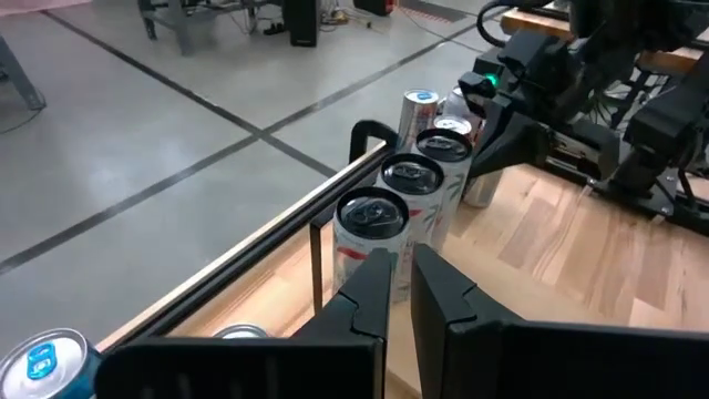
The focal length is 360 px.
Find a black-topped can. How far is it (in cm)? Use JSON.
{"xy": [370, 217], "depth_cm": 25.5}
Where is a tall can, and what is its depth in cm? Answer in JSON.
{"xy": [441, 144], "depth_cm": 33.3}
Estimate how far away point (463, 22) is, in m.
4.455
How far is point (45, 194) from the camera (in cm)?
170.8
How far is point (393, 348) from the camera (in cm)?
34.7
